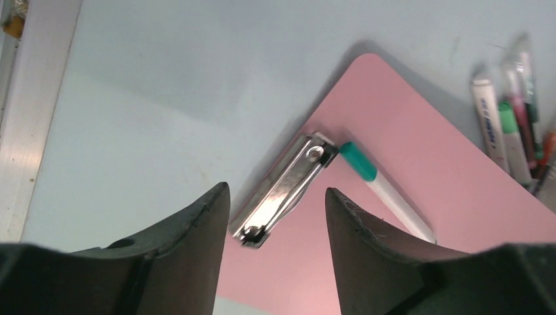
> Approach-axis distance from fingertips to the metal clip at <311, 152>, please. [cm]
4.4 cm
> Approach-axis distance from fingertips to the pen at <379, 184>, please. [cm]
3.1 cm
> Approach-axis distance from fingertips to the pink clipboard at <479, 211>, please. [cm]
3.0 cm
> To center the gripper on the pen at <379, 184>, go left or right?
right
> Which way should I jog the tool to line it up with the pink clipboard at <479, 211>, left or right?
right
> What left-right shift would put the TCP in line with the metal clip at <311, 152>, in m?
0.024 m to the right
